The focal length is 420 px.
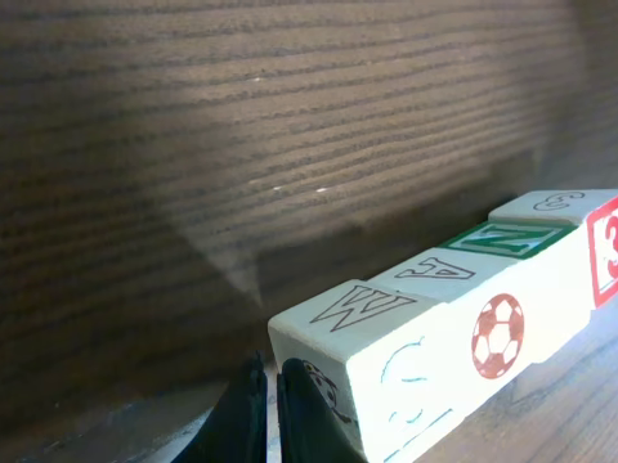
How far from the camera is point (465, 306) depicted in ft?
0.316

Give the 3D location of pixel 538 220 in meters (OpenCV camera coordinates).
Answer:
(0.070, -0.003, 0.135)

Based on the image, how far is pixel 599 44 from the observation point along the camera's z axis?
0.202m

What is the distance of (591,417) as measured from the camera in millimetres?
214

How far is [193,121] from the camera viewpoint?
9.0 centimetres

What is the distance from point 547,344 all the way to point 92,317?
11.4cm

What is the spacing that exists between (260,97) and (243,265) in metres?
0.041

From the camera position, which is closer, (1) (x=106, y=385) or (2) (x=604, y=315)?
(1) (x=106, y=385)

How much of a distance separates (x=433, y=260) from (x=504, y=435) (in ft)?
0.315

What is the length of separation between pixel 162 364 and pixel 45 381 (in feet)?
0.074

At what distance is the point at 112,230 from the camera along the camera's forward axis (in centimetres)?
8.1

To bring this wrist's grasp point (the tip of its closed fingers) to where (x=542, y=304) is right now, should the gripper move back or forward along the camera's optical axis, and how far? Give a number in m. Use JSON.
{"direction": "forward", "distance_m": 0.020}

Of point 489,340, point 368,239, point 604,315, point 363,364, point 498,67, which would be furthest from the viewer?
point 604,315

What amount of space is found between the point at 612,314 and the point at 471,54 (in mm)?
159

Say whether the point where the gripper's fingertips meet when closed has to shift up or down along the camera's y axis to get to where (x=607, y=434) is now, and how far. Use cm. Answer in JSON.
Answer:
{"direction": "down", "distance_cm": 7.0}

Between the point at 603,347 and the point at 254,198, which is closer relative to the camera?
the point at 254,198

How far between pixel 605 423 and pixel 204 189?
24.4cm

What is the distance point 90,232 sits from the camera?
0.258ft

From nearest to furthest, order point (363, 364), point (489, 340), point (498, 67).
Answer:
point (363, 364), point (489, 340), point (498, 67)

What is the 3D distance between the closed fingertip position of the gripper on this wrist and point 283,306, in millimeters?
19

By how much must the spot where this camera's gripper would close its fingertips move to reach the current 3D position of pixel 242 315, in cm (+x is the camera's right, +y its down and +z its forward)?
(-0.7, -1.4, 0.5)

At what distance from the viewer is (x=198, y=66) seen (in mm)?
90

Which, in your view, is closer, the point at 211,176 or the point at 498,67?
the point at 211,176

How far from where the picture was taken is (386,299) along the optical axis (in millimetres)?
100

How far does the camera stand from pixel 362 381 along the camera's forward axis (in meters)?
0.080

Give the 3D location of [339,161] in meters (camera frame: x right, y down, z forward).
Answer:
(0.008, -0.019, 0.115)

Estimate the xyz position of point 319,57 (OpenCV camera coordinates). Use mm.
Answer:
(3, -45, 109)
